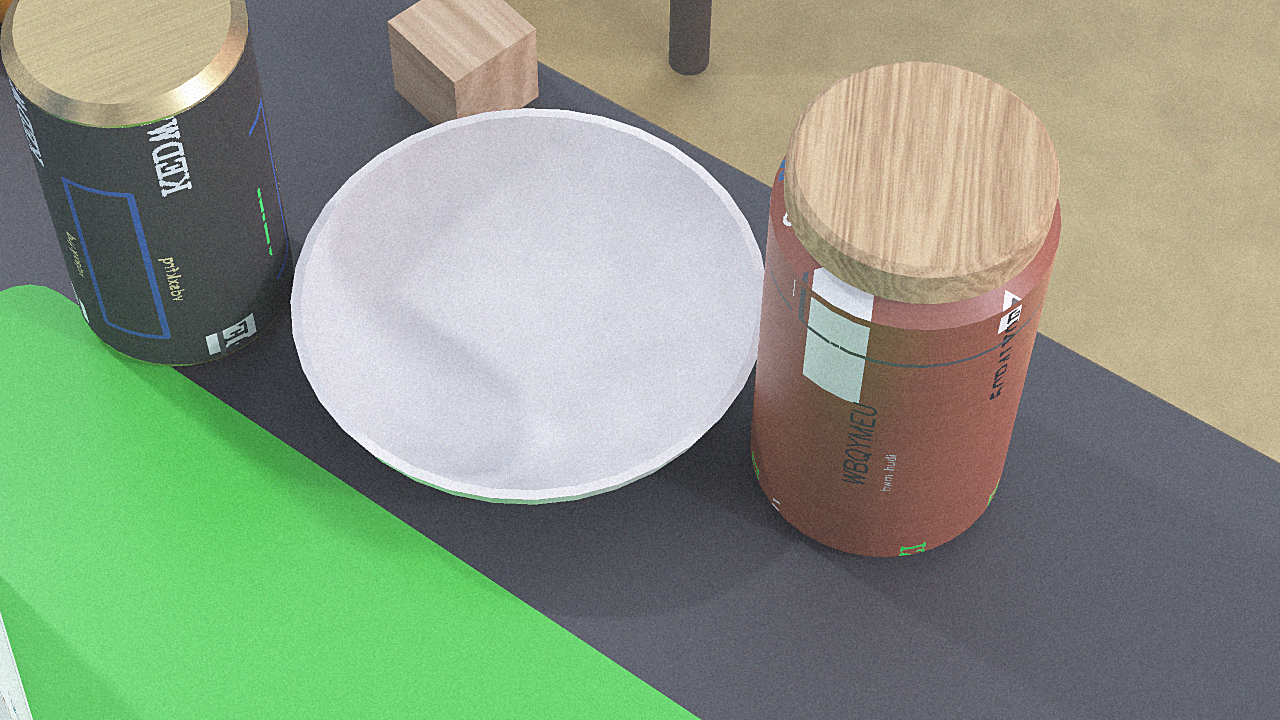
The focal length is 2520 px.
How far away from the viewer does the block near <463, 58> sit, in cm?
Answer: 78.2
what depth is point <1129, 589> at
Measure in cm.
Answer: 71.8
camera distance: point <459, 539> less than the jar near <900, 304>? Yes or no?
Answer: No
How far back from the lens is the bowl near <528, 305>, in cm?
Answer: 76.6
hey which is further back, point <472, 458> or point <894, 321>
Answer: point <472, 458>
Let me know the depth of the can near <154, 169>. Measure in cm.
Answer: 67.4
